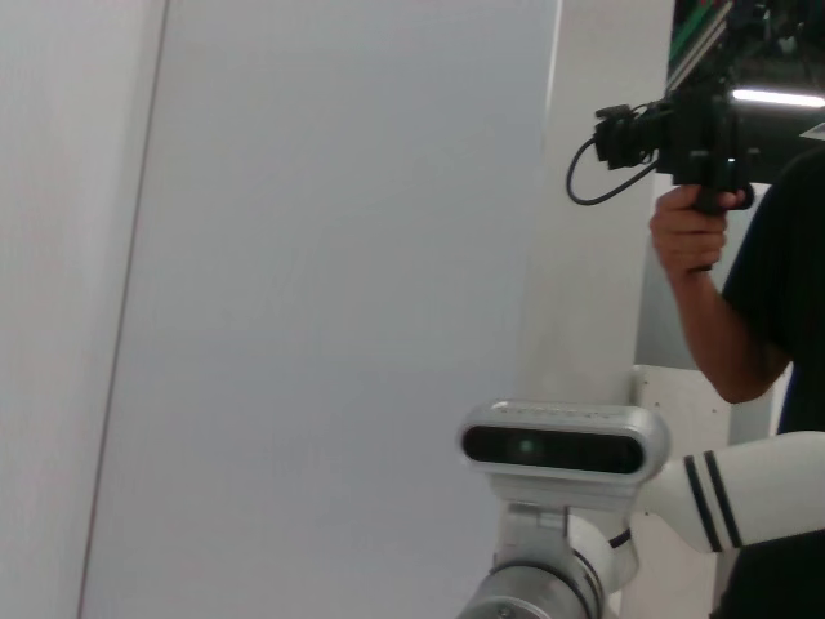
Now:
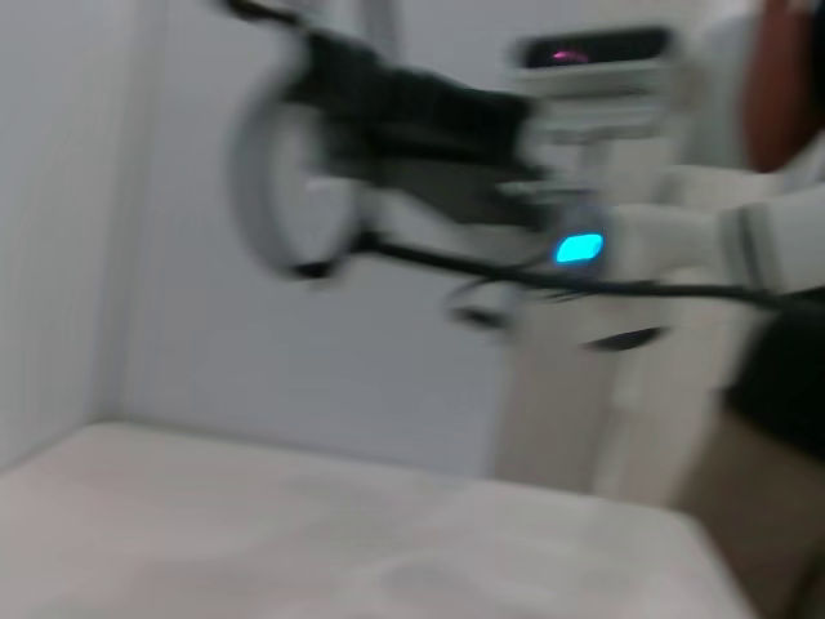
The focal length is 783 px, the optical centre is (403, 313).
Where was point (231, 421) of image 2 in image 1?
out of view
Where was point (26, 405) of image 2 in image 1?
out of view
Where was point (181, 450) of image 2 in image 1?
out of view
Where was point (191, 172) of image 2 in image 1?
[192, 402]
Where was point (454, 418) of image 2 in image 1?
out of view
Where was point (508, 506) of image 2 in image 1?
out of view
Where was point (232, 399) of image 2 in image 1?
out of view
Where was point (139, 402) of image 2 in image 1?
out of view
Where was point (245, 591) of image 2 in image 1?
out of view
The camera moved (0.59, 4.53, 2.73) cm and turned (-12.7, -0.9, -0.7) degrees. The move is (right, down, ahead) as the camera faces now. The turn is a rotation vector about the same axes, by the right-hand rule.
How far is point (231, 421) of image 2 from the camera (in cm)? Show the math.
Match in image 1: out of view, so can't triangulate
Depth by eye ≈ 75.8 cm
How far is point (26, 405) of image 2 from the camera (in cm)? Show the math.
Match in image 1: out of view, so can't triangulate
Depth by eye ≈ 66.4 cm
